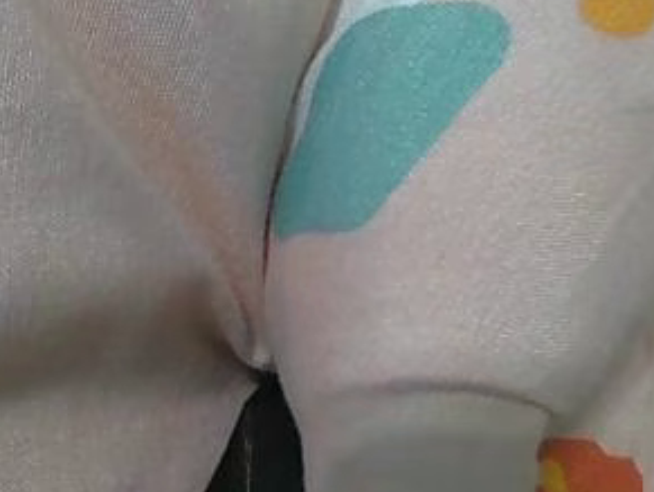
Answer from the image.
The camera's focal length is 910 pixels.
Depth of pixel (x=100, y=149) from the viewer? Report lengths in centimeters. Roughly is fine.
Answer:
7
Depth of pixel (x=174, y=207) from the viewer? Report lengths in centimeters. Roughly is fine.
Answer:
8
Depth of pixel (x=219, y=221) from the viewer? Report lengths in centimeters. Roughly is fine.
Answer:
8
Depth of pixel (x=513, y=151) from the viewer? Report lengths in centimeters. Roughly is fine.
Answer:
7
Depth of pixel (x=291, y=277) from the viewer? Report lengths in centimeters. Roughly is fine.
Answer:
8
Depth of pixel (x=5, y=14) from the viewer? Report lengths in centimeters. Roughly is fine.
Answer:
7
